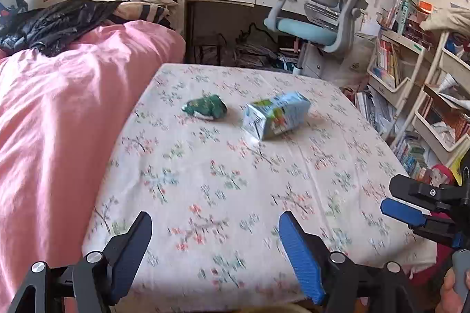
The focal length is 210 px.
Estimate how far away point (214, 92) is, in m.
0.411
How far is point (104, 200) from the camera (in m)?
0.208
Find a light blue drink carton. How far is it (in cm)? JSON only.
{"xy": [276, 114], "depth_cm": 30.2}
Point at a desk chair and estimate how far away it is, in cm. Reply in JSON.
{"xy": [322, 22], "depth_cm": 70.8}
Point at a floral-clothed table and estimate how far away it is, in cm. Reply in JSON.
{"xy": [250, 184], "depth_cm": 24.9}
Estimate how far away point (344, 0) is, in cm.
55.5
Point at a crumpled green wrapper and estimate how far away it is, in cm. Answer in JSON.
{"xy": [205, 106], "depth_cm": 32.6}
